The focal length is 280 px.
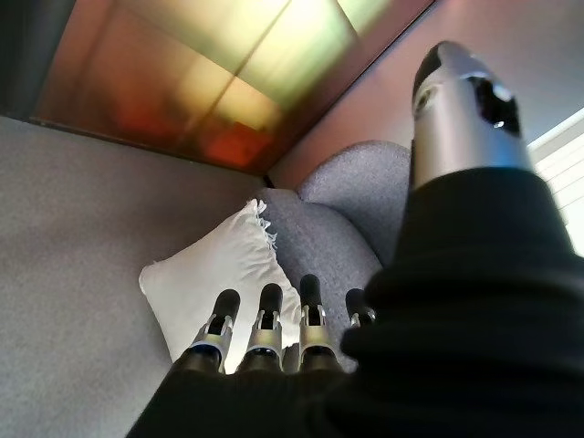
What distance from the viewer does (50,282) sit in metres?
0.650

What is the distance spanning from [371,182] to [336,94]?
25.39 inches

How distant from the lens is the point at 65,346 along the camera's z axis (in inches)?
23.59

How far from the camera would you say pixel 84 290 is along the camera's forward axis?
2.255 ft

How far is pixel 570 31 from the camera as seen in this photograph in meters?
1.008

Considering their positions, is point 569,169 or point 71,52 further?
point 569,169

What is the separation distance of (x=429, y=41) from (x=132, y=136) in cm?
134.1

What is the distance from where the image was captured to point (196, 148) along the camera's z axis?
1.310m

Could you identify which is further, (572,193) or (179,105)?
(572,193)

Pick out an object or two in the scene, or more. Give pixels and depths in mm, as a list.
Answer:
- cushion (214,278): 673 mm

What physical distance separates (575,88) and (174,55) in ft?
4.695

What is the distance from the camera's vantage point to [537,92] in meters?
1.074

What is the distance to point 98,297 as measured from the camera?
0.698 metres

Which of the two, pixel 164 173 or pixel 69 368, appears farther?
pixel 164 173

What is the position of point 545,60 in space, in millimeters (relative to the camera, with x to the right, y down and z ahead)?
(971, -621, 1055)

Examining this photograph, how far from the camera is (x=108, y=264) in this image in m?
0.765

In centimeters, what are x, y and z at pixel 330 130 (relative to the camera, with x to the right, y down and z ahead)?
(22.6, -51.3, 155.0)

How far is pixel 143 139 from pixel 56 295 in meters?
0.701
